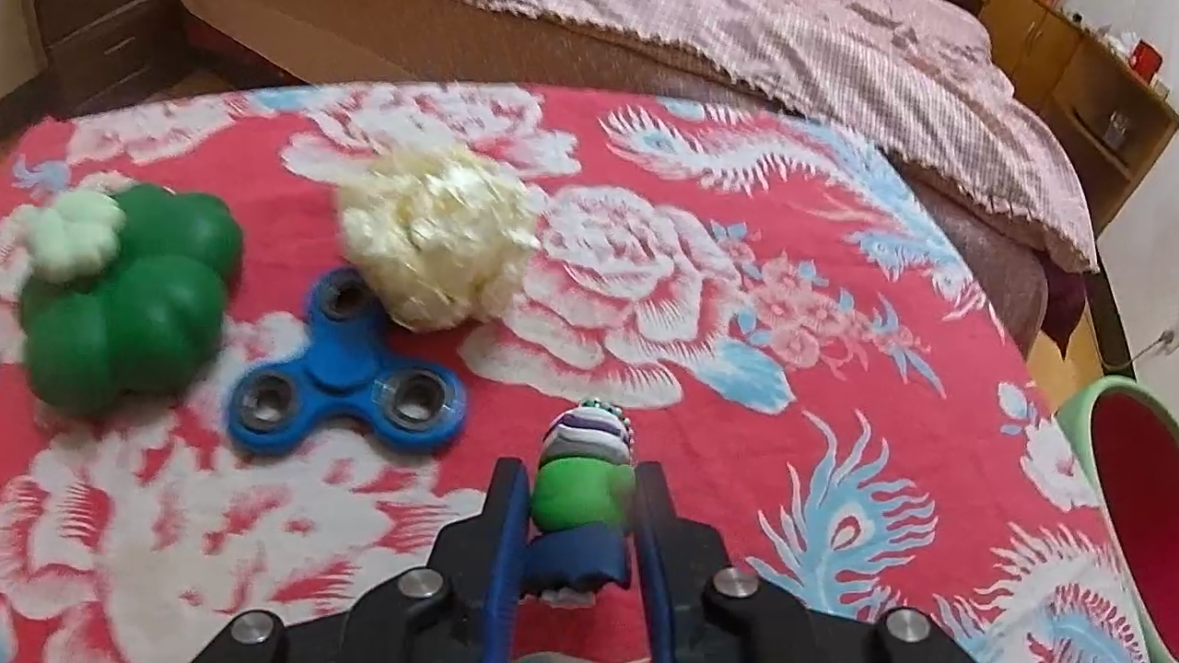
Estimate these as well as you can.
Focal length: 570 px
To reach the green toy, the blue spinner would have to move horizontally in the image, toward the left.
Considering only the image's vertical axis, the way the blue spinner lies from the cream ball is down.
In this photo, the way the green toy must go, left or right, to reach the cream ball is right.
